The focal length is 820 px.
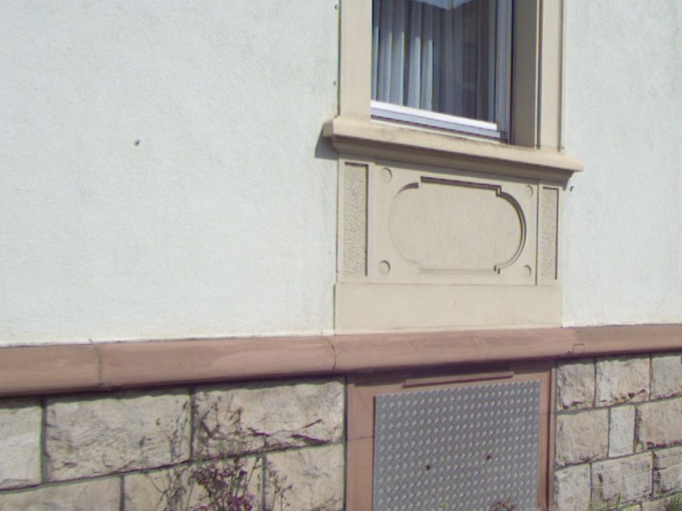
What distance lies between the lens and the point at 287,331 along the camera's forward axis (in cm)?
323

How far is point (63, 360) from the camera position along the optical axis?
8.70ft

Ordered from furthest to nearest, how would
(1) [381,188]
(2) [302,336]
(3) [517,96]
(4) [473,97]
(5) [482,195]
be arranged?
1. (4) [473,97]
2. (3) [517,96]
3. (5) [482,195]
4. (1) [381,188]
5. (2) [302,336]

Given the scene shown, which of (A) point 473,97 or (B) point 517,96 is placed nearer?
(B) point 517,96

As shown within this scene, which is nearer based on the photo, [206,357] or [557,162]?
[206,357]

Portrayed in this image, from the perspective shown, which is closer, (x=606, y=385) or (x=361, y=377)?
(x=361, y=377)

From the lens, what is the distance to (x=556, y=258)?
4.10 metres

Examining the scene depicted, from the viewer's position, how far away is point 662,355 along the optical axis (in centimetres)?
452

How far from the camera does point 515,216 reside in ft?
13.0

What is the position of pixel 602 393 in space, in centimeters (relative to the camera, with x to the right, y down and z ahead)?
(138, 69, 418)

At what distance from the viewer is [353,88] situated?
411 cm

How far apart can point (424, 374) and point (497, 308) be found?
0.55 meters

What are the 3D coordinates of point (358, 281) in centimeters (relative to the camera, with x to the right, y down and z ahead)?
(8, 10, 340)

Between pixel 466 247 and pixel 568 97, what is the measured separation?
1.04 metres

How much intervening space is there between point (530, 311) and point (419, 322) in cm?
70

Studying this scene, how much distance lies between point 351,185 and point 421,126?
27.1 inches

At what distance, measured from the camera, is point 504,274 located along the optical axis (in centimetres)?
389

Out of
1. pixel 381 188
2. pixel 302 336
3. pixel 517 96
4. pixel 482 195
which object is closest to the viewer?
pixel 302 336

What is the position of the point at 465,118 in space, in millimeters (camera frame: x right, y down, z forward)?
(687, -723, 4486)

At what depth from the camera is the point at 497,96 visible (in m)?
4.23

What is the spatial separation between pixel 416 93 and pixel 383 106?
61 centimetres

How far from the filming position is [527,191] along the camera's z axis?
157 inches

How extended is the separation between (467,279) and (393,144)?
0.72 meters
